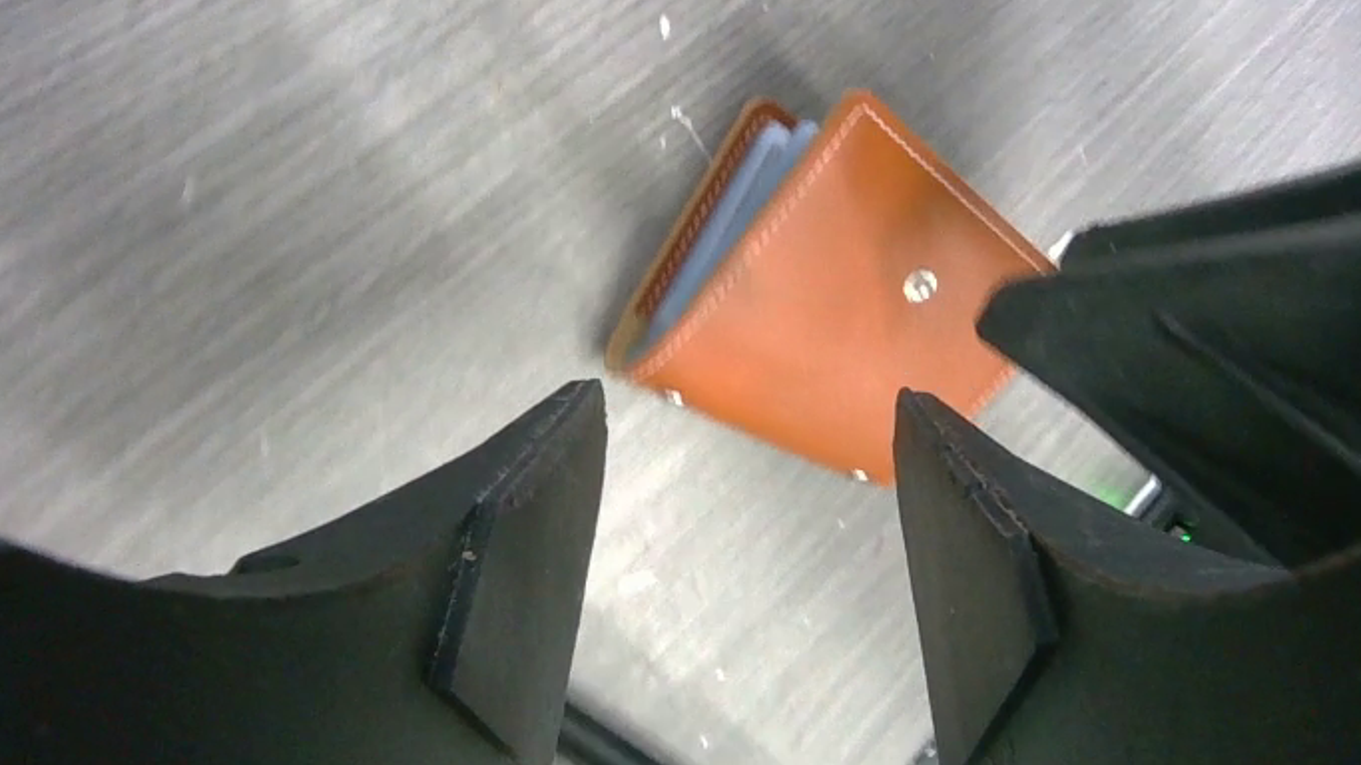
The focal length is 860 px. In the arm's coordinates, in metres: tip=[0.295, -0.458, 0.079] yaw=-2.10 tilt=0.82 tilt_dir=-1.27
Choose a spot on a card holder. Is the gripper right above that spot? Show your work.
Card holder: pixel (833, 259)
Where the gripper would land: (596, 319)
Error right in the picture ≈ 0.044 m
Error up in the picture ≈ 0.013 m
Picture right, in the arm's axes = (cos(yaw), sin(yaw)) = (cos(-2.10), sin(-2.10)) = (-0.505, -0.863)
Picture up, in the arm's axes = (-sin(yaw), cos(yaw)) = (0.863, -0.505)
Move = error right × picture right + error up × picture up = 0.044 × (-0.505, -0.863) + 0.013 × (0.863, -0.505) = (-0.011, -0.045) m
New position = tip + move = (0.295, -0.458) + (-0.011, -0.045) = (0.284, -0.503) m
Distance to move = √((-0.011)² + (-0.045)²) = 0.046 m
Lined up (within 0.02 m)? 0.046 ≥ 0.02, so no
